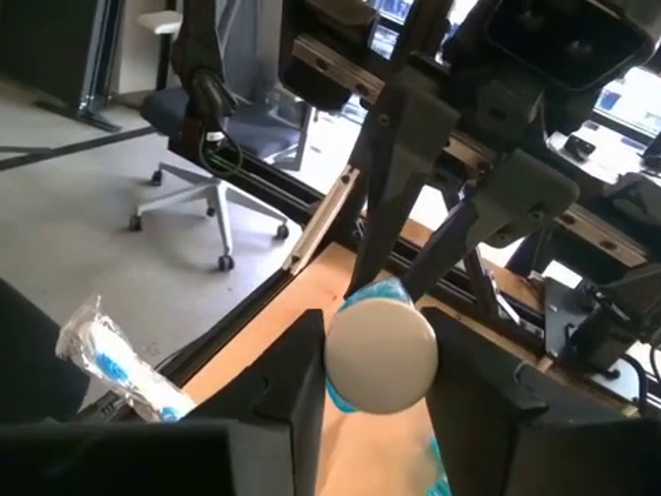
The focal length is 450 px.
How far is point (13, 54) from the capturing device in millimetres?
2456

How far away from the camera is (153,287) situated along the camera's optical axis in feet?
5.223

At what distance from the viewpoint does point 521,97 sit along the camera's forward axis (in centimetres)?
16.3

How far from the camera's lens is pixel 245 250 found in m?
1.933

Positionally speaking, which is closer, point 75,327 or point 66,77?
point 75,327

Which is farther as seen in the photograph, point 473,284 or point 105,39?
point 105,39

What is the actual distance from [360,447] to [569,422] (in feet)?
1.123

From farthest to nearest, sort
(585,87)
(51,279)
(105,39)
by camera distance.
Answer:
1. (105,39)
2. (51,279)
3. (585,87)

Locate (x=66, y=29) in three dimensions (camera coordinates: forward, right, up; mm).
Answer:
(2332, -1384, 1145)

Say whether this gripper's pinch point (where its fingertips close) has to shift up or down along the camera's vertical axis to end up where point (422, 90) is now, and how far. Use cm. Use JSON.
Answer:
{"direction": "up", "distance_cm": 7.6}

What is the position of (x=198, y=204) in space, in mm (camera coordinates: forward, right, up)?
(2101, -617, 203)

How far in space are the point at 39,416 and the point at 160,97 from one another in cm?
131.7

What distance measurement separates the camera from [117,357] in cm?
18.0

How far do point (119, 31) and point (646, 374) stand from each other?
2827 millimetres

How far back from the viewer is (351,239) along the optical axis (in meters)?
0.605

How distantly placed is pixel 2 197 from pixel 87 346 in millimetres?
1987

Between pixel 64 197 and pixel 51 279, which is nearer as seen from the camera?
pixel 51 279

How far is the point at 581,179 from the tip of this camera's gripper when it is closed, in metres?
0.117

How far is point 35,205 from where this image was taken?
1755 mm

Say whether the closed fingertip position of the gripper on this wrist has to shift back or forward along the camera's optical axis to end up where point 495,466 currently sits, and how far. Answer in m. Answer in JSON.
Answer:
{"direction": "back", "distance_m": 0.044}

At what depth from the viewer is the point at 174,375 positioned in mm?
363

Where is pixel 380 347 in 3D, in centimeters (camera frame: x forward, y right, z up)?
(7.9, 0.9, -1.8)

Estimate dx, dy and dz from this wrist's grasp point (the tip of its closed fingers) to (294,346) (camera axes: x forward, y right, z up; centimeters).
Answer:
(-2.7, -1.9, 0.0)

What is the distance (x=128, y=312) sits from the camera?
57.84 inches

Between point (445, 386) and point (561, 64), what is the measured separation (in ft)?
0.430

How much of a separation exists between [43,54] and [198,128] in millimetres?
2429

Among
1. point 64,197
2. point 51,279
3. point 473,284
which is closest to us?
point 473,284
